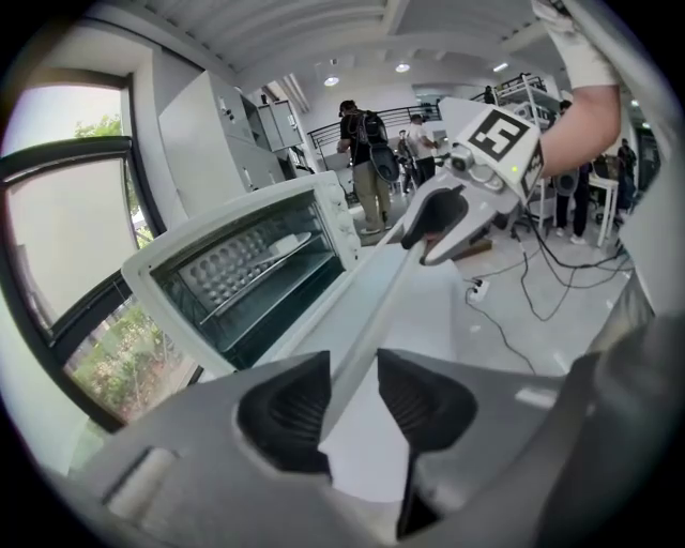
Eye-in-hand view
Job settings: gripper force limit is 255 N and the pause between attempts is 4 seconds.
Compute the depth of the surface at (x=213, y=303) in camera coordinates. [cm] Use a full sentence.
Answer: The camera depth at the surface at (x=213, y=303) is 35 cm.
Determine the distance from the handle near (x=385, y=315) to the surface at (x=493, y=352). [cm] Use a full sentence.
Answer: In the real scene, the handle near (x=385, y=315) and the surface at (x=493, y=352) are separated by 101 cm, point to point.
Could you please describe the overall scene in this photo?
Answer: A fisheye view shows a bright indoor space with a large window on the left, white cabinets and several people standing in the background. In the foreground, dark-padded gripper jaws are near a pale, bar-like piece, and a second hand-held gripper with a black-and-white square marker is at its far end. A white toaster oven with a rack and a light-coloured item inside sits to the left.
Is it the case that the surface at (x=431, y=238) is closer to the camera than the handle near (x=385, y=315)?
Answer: no
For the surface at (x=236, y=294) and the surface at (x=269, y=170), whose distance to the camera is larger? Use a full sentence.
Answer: Of the surface at (x=236, y=294) and the surface at (x=269, y=170), the one sitting further away is the surface at (x=269, y=170).
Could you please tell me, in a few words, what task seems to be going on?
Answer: Handling a toaster oven's door
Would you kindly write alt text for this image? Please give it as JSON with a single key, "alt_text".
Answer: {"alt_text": "Fisheye view of two grippers at a pale bar beside a white toaster oven, with people standing in a bright room behind."}
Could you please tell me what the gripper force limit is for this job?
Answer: The gripper force limit is 255 N.
